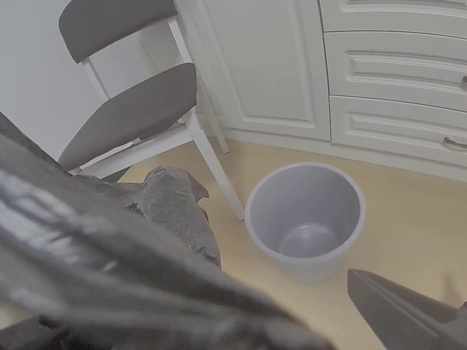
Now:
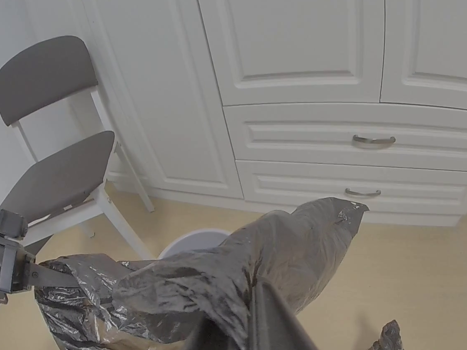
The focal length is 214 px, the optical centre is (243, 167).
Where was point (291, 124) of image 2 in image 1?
[399, 57]
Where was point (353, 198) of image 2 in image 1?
[451, 149]
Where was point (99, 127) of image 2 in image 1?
[177, 60]
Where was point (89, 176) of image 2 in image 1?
[179, 99]
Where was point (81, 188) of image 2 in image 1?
[172, 110]
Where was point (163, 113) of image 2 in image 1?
[251, 41]
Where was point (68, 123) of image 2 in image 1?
[139, 62]
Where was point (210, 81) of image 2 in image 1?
[311, 4]
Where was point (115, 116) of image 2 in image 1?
[193, 49]
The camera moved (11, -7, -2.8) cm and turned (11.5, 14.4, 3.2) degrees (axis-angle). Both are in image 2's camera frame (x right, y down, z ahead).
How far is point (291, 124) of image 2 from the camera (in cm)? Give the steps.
Same point in image 1: (399, 57)
Lens distortion: too large to triangulate
Estimated depth: about 54.9 cm
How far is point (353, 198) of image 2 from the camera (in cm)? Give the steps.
Same point in image 1: (451, 149)
Lens distortion: too large to triangulate
Estimated depth: about 63.7 cm
